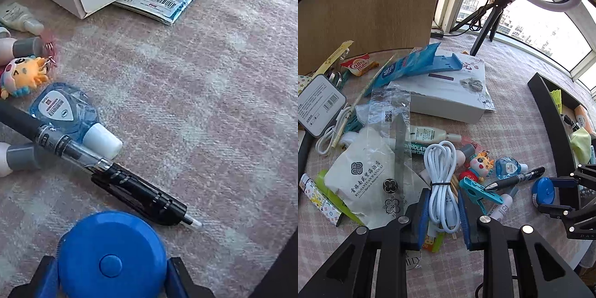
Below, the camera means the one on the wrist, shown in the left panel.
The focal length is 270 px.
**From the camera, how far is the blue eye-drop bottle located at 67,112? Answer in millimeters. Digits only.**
155

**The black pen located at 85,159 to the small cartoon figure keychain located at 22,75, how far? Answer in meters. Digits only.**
0.079

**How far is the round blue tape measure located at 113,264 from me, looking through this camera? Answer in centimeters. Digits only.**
10.8

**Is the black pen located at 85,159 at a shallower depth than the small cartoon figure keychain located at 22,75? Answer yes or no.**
yes

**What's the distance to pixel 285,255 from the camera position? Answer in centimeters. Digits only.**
13.1

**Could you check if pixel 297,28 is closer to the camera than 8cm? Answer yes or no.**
no

